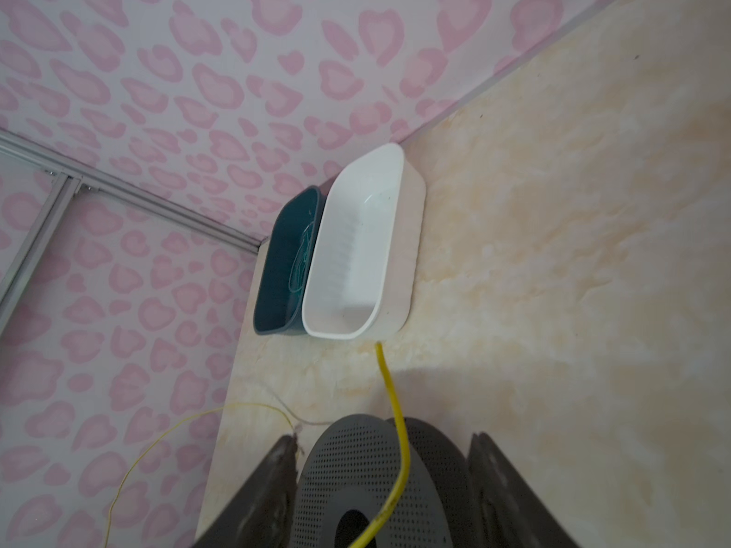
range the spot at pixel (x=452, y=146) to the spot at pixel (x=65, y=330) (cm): 78
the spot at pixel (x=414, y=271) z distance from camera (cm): 39
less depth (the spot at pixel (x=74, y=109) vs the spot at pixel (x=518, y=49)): spot at pixel (x=518, y=49)
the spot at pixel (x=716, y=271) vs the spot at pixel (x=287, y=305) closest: spot at pixel (x=716, y=271)
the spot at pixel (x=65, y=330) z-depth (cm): 64
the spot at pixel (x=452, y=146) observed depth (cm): 41
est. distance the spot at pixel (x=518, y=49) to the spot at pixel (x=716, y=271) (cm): 33
